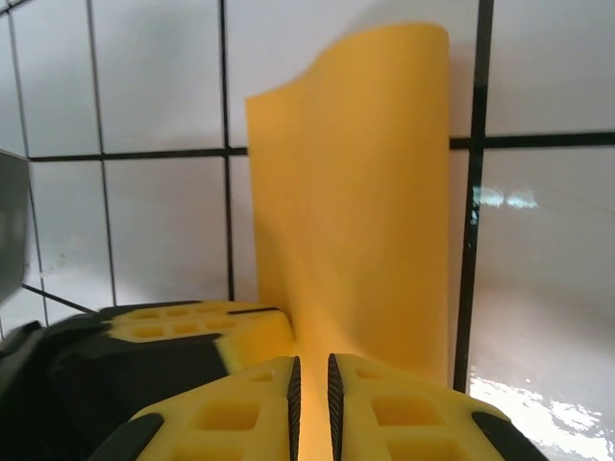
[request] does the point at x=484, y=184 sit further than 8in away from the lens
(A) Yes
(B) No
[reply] (B) No
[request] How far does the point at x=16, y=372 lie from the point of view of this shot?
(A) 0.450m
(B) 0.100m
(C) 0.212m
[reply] (B) 0.100m
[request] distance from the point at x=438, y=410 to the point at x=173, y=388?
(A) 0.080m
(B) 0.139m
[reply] (A) 0.080m
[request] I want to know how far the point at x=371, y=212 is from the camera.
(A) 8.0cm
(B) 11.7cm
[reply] (B) 11.7cm
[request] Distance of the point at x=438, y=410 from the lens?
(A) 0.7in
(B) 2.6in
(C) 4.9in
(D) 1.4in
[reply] (B) 2.6in
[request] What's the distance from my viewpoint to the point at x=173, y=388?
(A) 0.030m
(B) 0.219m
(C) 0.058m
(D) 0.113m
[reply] (D) 0.113m
